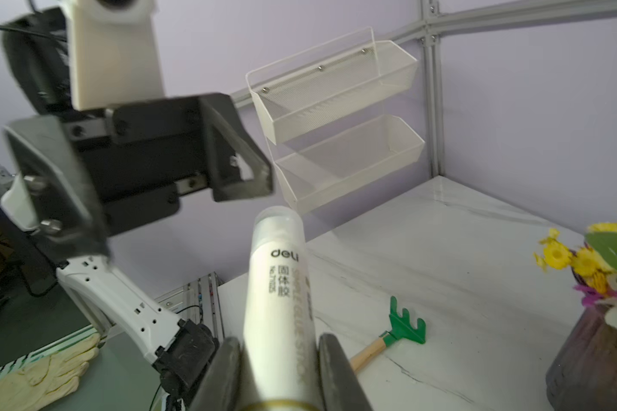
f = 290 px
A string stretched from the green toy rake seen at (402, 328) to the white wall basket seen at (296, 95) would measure forty-nine centimetres.
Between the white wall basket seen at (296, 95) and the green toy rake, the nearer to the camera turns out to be the green toy rake.
